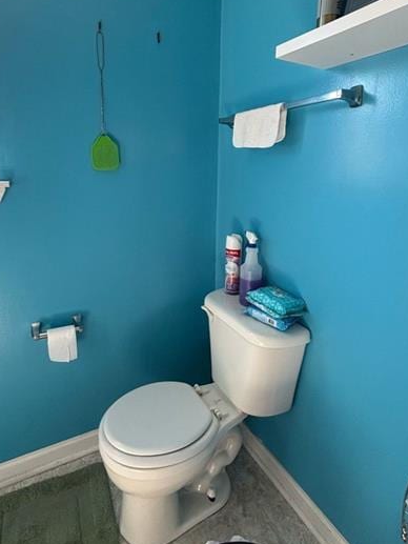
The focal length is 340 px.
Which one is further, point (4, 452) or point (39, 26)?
point (4, 452)

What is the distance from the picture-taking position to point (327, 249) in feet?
3.71

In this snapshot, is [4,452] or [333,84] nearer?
[333,84]

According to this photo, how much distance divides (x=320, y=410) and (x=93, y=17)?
1696 millimetres

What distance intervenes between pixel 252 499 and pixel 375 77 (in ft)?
5.32

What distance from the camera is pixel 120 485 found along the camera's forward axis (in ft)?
3.99

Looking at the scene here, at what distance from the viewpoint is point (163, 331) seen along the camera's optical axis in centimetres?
173

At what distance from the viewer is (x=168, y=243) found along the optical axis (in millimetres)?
1599

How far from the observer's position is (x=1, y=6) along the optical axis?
3.40ft

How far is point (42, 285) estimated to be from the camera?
54.7 inches

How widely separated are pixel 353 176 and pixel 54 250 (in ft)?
3.76

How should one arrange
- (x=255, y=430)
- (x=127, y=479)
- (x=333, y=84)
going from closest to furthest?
(x=333, y=84)
(x=127, y=479)
(x=255, y=430)

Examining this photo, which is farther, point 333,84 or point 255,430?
point 255,430

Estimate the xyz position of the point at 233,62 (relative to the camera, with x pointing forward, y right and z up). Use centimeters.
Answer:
(138, 13, 94)

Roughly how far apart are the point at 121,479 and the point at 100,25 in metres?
1.61

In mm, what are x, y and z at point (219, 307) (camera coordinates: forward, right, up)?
(1394, 61, -129)

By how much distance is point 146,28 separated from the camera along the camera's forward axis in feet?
4.15

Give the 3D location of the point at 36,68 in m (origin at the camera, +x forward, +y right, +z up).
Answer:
(1.14, -0.62, 0.75)

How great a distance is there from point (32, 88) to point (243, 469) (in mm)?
1822

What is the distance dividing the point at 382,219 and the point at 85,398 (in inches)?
56.6

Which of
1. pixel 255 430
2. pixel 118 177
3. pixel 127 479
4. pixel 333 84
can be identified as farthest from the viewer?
pixel 255 430

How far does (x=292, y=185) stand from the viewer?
1214mm

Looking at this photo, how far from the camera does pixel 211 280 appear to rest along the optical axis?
1.77m
